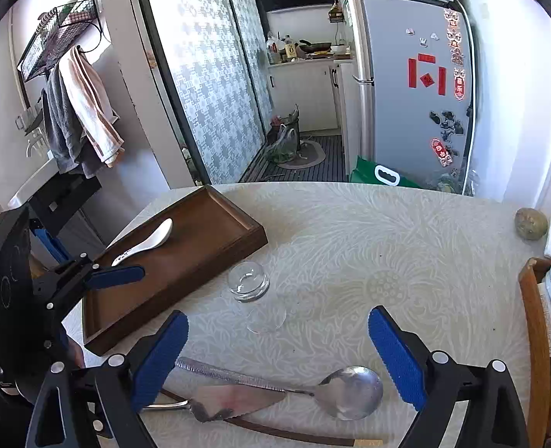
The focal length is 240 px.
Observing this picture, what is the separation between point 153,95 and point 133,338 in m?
0.748

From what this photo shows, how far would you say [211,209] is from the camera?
37.7 cm

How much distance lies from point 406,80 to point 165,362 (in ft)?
2.739

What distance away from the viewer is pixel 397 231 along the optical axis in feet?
0.899

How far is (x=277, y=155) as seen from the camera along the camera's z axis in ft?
5.705

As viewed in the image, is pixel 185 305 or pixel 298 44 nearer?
pixel 185 305

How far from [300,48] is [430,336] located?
2.280m

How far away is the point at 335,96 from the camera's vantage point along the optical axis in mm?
1790

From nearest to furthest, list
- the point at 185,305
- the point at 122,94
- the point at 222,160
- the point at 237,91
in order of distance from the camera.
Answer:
the point at 185,305 → the point at 122,94 → the point at 222,160 → the point at 237,91

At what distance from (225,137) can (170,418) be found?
4.188 feet

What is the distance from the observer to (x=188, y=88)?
0.876 m

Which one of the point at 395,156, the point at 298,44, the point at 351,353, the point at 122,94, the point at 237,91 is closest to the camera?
the point at 351,353

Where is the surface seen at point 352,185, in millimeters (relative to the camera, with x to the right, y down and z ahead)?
(126, -64, 369)

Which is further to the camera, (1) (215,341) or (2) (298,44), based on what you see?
(2) (298,44)

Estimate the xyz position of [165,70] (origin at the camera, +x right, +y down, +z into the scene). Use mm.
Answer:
(-427, -612, 712)

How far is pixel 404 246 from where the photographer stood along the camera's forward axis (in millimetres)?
254

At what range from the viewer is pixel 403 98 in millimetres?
602

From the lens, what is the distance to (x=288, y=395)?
6.26 inches

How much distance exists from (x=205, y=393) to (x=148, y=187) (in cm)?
79.0

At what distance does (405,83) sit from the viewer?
56.6 centimetres

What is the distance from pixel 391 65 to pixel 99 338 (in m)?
0.913

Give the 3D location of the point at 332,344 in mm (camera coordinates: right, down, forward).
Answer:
(51, 106, 188)

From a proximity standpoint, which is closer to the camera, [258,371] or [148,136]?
[258,371]
